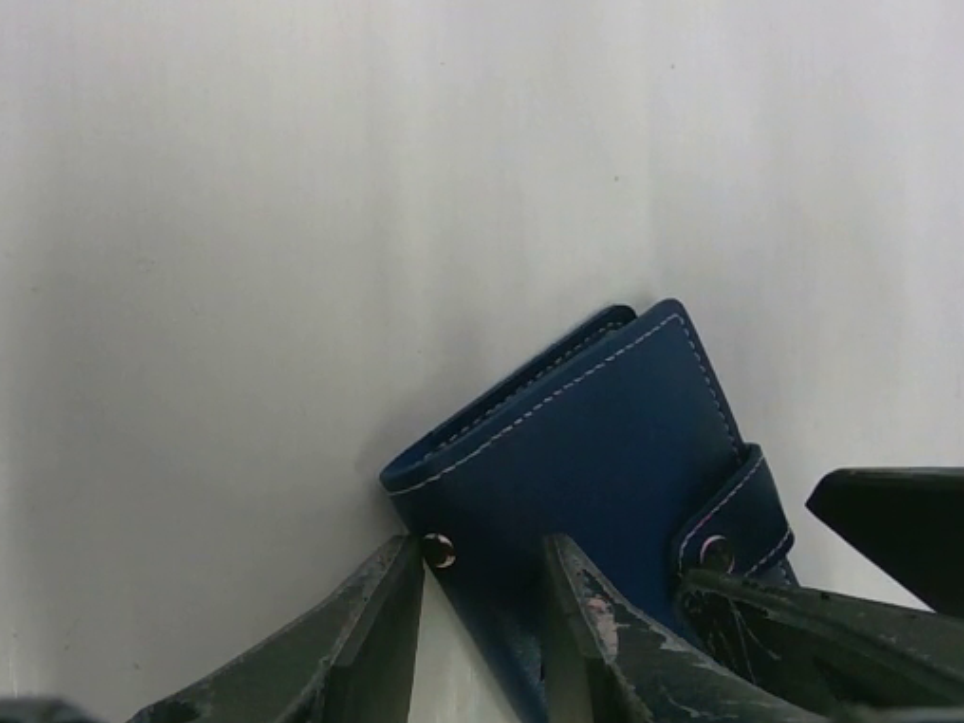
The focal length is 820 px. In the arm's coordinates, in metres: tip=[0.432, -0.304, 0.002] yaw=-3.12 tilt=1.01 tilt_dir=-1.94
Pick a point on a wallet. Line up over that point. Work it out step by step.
Wallet: pixel (594, 452)
Spot straight below the gripper: (471, 552)
Offset right in the picture ~ 0.022 m
Offset up in the picture ~ 0.019 m
Picture right, in the arm's axes = (cos(yaw), sin(yaw)) = (cos(-3.12), sin(-3.12)) = (-1.000, -0.022)
Picture up, in the arm's axes = (-sin(yaw), cos(yaw)) = (0.022, -1.000)
Move = offset right * picture right + offset up * picture up = 0.022 * (-1.000, -0.022) + 0.019 * (0.022, -1.000) = (-0.022, -0.019) m
Goal = tip + move = (0.432, -0.304) + (-0.022, -0.019) = (0.410, -0.323) m
Distance to move = sqrt((-0.022)**2 + (-0.019)**2) = 0.029 m
Already lined up (within 0.02 m)? 0.029 >= 0.02, so no
